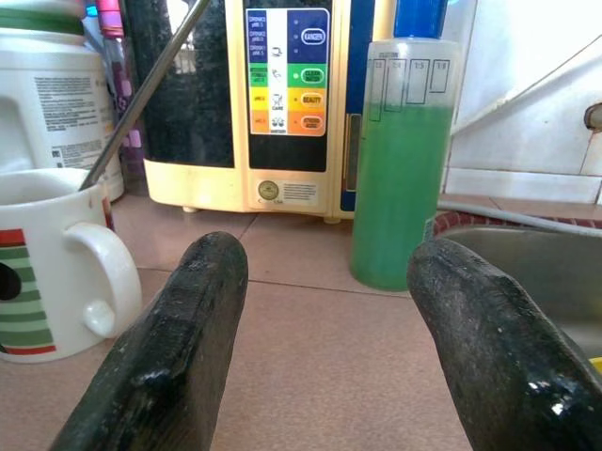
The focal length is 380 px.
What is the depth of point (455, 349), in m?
0.079
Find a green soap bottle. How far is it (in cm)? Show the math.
Location: (401, 160)
Edge pixels: (361, 140), (447, 148)
Apparent span = √((447 - 361)² + (148 - 140)²) = 86 px
Actual span ≈ 5.6 cm
Distance from the camera = focal length × actual span / apparent span = 380 × 5.6 / 86 = 24.7 cm
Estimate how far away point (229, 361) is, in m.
0.087
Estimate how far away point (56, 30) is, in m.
0.358
